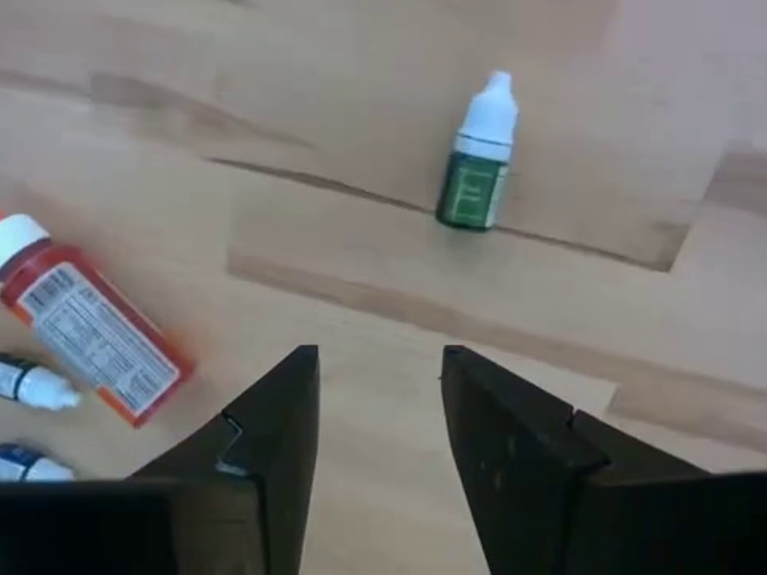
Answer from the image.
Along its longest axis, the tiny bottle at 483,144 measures 5 cm.
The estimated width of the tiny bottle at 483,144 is 2 cm.
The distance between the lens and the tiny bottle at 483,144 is 16 cm.
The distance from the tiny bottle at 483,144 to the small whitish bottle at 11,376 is 23 cm.
